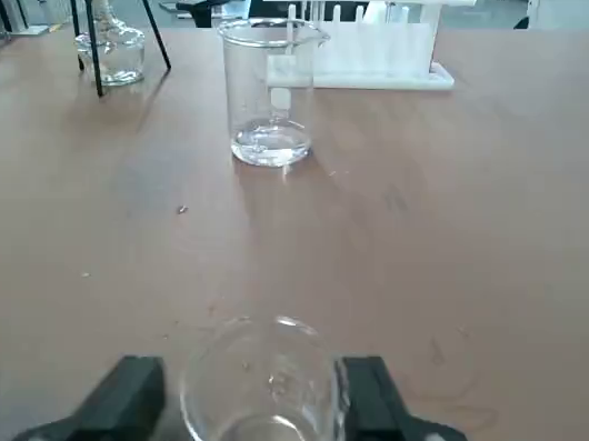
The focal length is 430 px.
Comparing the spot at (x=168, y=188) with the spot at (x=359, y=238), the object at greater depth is the spot at (x=168, y=188).
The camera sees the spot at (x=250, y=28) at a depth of 13.7in.
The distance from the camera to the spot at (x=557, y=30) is 30.4in.
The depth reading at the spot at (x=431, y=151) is 15.0in.
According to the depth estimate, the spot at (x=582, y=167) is 14.3in from the camera.
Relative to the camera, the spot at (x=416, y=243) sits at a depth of 10.9in.
